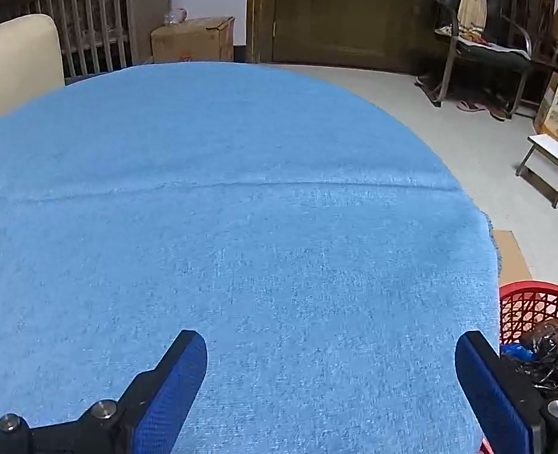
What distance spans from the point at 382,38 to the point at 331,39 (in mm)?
385

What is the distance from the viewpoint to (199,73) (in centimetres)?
63.5

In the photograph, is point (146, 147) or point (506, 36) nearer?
point (146, 147)

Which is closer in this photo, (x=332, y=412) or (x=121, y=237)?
(x=332, y=412)

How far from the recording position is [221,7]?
2253mm

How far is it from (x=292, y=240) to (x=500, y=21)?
9.086 ft

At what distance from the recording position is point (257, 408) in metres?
0.208

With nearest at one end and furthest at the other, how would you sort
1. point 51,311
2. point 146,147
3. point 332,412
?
point 332,412, point 51,311, point 146,147

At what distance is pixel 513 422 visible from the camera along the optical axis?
0.061 metres

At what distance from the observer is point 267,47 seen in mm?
2479

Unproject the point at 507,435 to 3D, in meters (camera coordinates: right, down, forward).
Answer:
(0.051, 0.049, 0.061)

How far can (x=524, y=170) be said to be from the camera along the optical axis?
1.511 meters

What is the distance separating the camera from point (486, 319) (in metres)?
0.248

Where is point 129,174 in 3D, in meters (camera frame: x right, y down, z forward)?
(-0.173, -0.061, 0.393)

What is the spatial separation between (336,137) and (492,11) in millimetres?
2531

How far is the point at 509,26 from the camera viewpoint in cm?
197.7

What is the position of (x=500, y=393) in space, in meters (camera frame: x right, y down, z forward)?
(0.053, 0.041, 0.070)

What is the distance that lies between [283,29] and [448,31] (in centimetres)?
117.4

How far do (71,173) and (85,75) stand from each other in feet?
6.571

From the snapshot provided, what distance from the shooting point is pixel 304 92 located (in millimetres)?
565

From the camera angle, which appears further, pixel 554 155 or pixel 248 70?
pixel 554 155

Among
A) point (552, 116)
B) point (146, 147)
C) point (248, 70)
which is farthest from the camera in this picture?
point (552, 116)

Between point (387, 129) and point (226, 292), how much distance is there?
1.088ft
